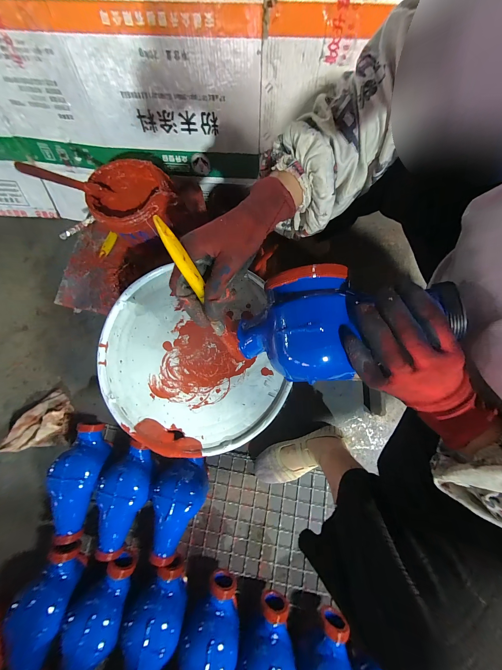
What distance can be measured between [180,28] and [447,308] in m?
0.628

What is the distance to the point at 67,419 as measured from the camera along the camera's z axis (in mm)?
623

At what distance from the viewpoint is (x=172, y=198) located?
1.468 feet

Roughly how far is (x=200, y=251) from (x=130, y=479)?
0.543 meters

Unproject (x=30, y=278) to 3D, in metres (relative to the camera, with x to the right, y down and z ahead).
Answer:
(-0.689, -0.176, 0.719)

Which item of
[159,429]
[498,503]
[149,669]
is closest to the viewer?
[498,503]

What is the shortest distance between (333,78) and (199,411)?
0.669m

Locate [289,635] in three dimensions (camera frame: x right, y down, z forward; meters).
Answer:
(0.086, 0.664, 0.509)

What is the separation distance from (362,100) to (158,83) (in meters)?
0.484

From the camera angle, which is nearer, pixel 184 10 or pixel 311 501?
pixel 184 10

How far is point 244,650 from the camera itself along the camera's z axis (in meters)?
0.464

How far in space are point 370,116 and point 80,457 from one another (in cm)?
76.7

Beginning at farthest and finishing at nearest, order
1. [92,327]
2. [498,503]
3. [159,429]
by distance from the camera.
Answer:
[92,327]
[159,429]
[498,503]

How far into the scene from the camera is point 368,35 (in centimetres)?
40.6

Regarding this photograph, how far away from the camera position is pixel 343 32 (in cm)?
40.5

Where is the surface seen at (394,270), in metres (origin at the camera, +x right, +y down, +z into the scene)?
(0.470, -0.211, 0.752)

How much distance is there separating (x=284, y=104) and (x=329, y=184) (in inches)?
16.76

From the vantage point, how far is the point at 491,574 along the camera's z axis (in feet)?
0.720

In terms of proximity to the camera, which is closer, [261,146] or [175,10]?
[175,10]

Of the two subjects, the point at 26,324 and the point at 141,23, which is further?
the point at 26,324

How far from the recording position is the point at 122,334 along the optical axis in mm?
354

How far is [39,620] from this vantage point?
0.465m

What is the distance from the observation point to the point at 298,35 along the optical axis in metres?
0.408
